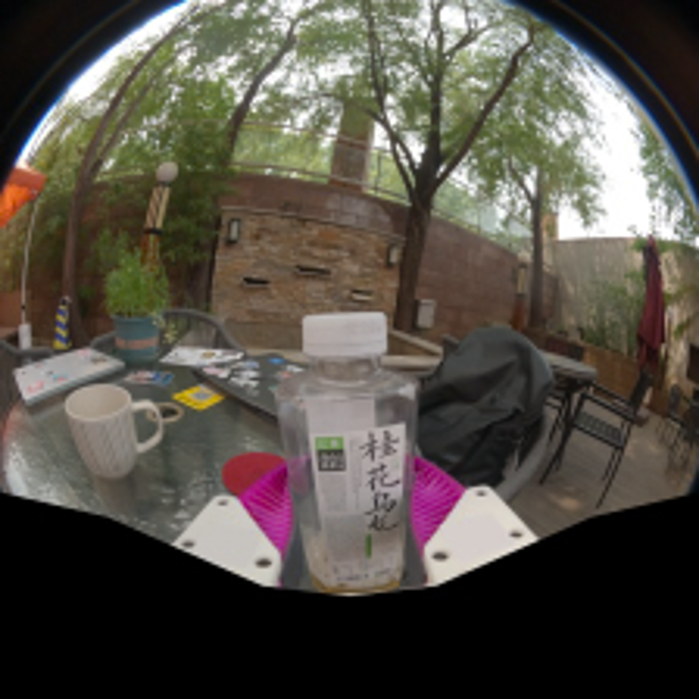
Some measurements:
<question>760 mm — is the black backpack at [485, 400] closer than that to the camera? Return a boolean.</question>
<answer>true</answer>
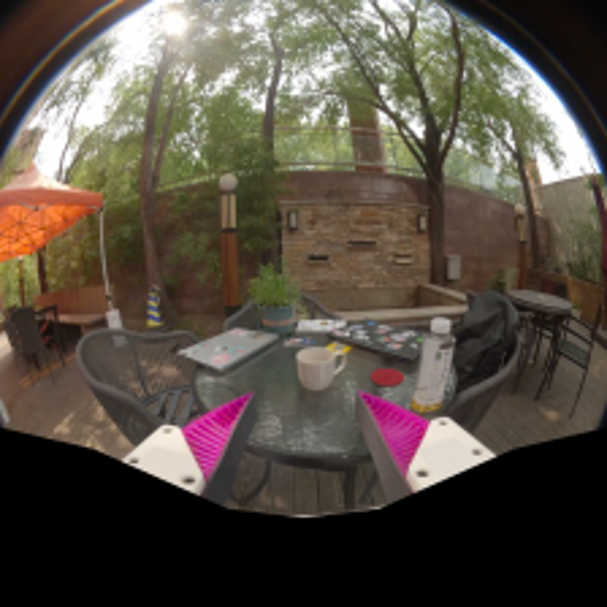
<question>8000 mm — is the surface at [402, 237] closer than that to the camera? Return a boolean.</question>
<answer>true</answer>
